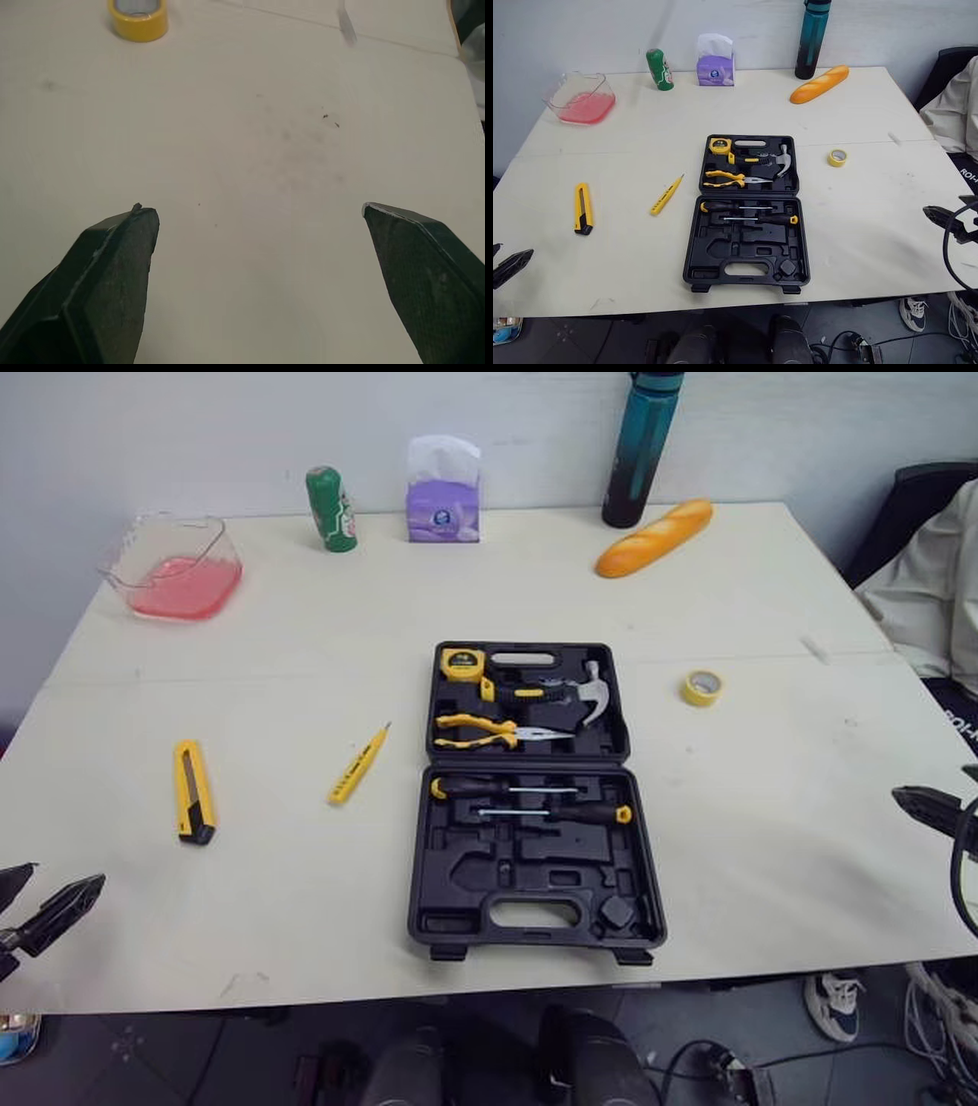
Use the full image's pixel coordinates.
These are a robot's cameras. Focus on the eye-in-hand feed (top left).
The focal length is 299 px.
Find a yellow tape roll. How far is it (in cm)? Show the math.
Pixel: (138, 16)
Edges: (113, 21), (167, 21)
Size in pixels = 167 - 113 = 54 px
Physical size ≈ 4.3 cm
Depth = focal length * physical size / size in pixels = 299 * 4.3 / 54 = 23.8 cm
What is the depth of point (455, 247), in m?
0.07
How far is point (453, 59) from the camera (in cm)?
29.8
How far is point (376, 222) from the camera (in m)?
0.10
